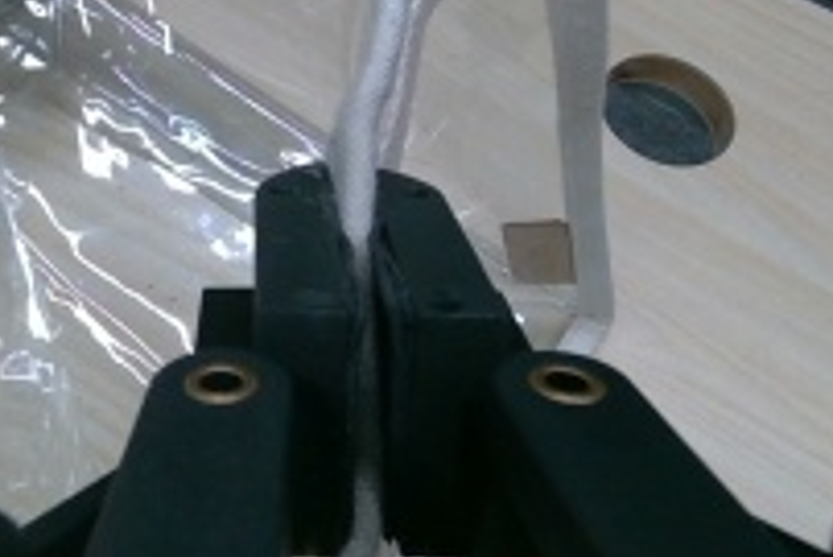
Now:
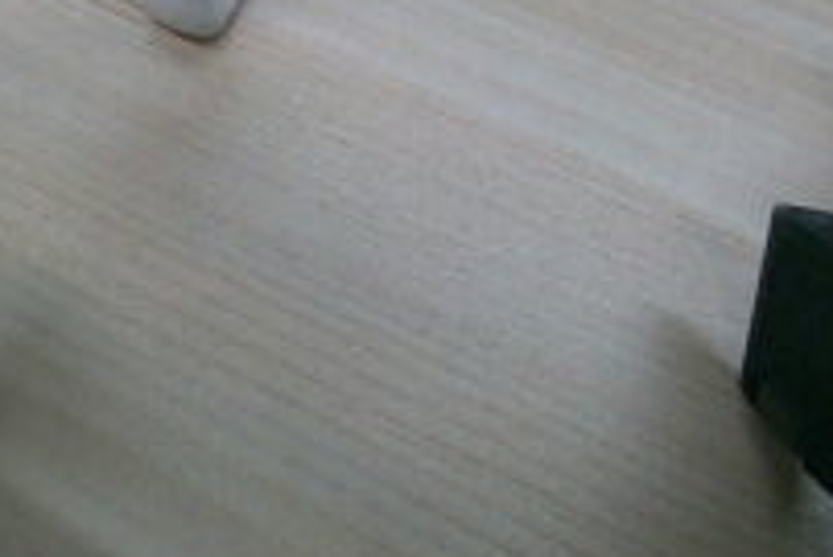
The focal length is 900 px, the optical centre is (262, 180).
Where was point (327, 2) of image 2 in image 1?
out of view
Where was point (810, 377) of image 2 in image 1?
on the gripper
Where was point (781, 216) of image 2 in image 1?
on the gripper
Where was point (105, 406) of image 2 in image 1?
out of view
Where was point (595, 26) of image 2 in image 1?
out of view
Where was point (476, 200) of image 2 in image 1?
out of view
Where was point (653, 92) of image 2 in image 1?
out of view
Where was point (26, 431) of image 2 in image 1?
out of view
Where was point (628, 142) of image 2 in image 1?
out of view
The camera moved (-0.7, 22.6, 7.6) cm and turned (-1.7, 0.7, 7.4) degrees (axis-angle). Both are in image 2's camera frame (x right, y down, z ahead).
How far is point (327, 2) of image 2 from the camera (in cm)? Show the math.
In image 1: out of view, so can't triangulate
Depth ≈ 12.6 cm
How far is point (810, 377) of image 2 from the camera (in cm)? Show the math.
In image 1: it moves with the camera, so can't triangulate
Depth ≈ 7.8 cm
